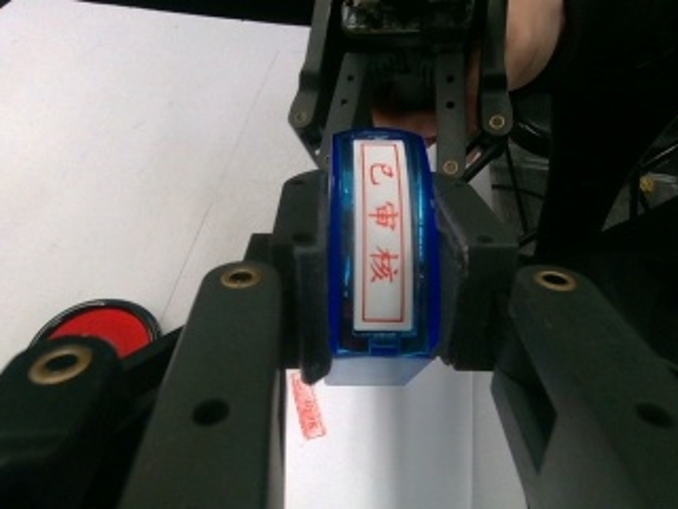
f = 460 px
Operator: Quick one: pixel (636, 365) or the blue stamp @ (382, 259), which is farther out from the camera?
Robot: The blue stamp @ (382, 259)
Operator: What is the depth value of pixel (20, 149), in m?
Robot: Approximately 0.348 metres
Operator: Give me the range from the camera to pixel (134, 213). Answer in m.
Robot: Approximately 0.313 metres
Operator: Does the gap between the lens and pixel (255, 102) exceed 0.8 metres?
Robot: No
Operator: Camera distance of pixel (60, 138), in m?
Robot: Approximately 0.358 metres
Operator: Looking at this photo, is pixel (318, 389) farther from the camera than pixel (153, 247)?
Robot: No
